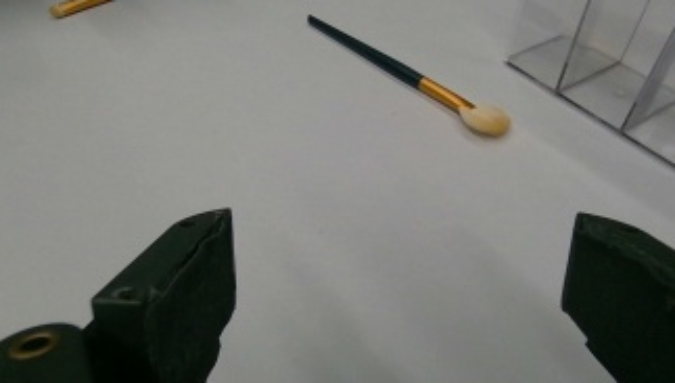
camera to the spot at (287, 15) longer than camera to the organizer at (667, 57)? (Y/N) Y.
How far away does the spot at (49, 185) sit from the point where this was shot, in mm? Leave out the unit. 224
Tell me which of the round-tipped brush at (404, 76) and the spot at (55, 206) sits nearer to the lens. spot at (55, 206)
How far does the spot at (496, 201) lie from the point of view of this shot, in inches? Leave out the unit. 8
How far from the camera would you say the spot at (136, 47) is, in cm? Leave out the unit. 31
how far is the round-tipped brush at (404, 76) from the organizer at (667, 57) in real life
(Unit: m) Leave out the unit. 0.13
